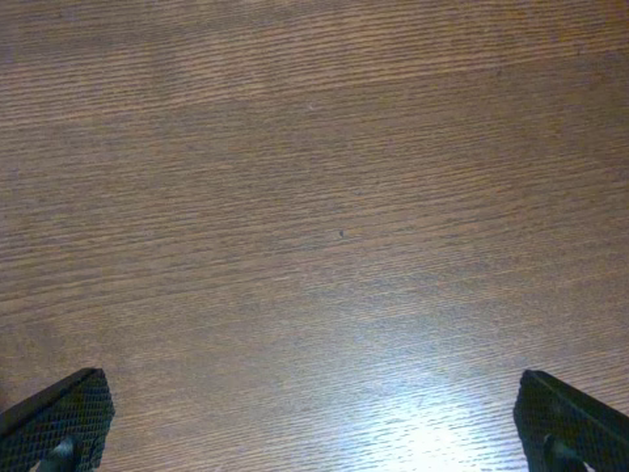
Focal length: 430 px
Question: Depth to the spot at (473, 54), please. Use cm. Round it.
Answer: 26 cm

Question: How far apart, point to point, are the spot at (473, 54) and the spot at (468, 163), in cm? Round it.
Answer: 7 cm

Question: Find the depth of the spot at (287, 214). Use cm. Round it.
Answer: 25 cm

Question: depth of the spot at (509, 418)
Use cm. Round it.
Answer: 27 cm

